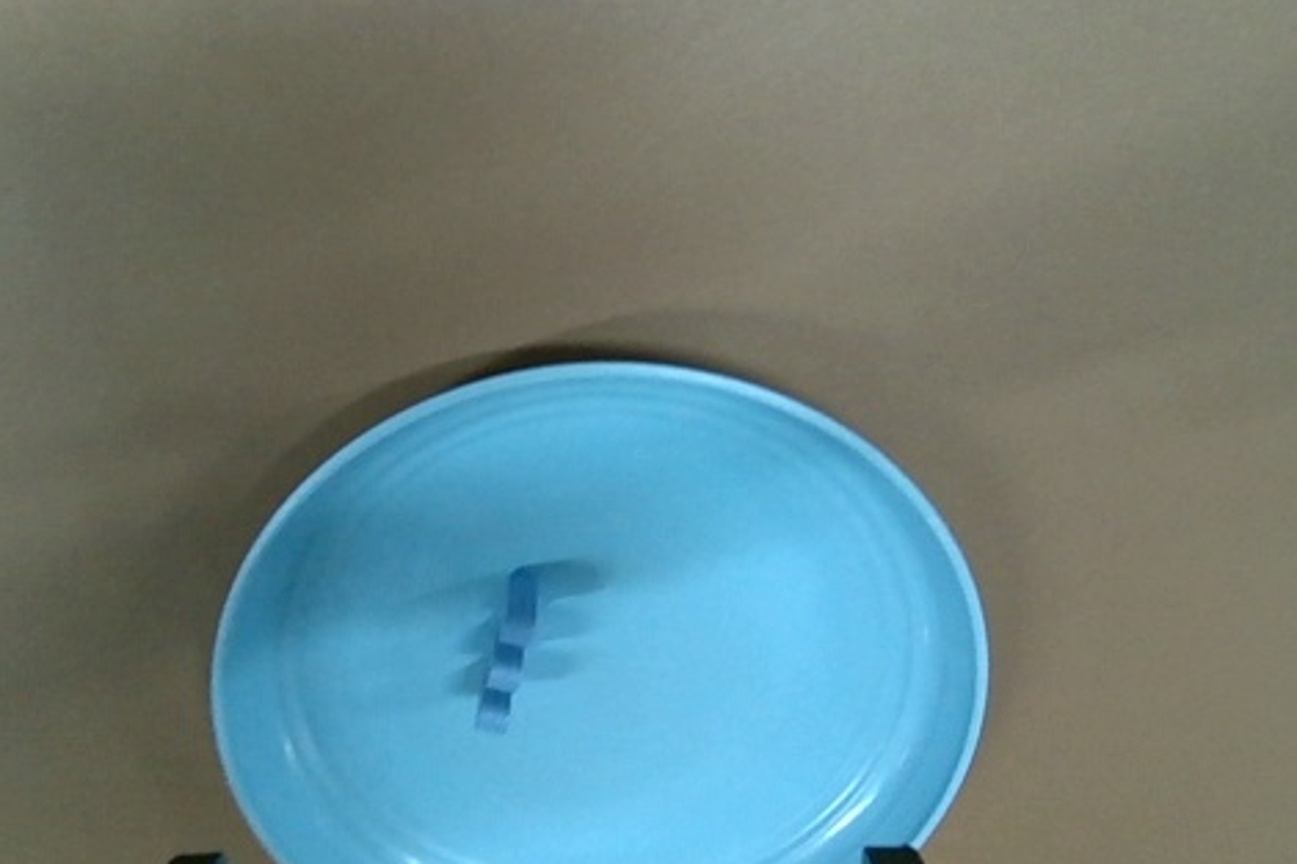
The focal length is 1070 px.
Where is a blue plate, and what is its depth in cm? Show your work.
Position in the image: (594, 658)
Endpoints: (216, 677), (983, 677)
Apparent size = 983 - 216 = 767 px
Physical size: about 19.4 cm
Distance = focal length * physical size / apparent size = 1070 * 19.4 / 767 = 27.1 cm
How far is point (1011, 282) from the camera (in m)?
0.26
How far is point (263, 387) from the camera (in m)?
0.26
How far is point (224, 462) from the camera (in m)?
0.26
